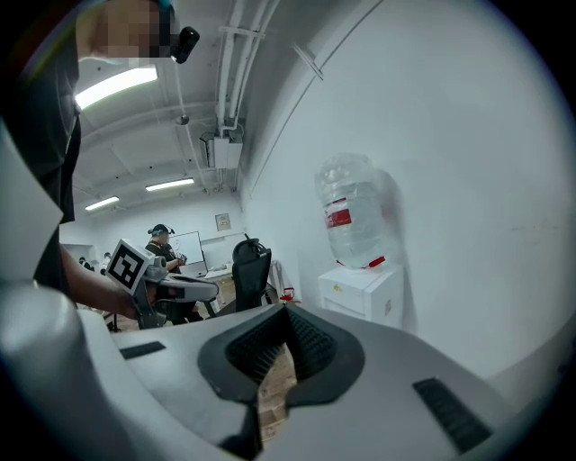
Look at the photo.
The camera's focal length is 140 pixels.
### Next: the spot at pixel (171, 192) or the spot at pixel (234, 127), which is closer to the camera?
Comparing the spot at pixel (171, 192) and the spot at pixel (234, 127), the smaller distance from the camera belongs to the spot at pixel (234, 127).

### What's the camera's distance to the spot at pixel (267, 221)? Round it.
Judging by eye, the spot at pixel (267, 221) is 208 centimeters from the camera.

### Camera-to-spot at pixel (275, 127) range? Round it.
The camera sees the spot at pixel (275, 127) at a depth of 130 centimeters.

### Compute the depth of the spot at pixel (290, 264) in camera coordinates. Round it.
The spot at pixel (290, 264) is at a depth of 160 centimeters.

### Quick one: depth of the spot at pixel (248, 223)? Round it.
The distance between the lens and the spot at pixel (248, 223) is 351 centimeters.

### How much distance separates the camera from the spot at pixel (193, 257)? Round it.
The camera is separated from the spot at pixel (193, 257) by 317 centimeters.

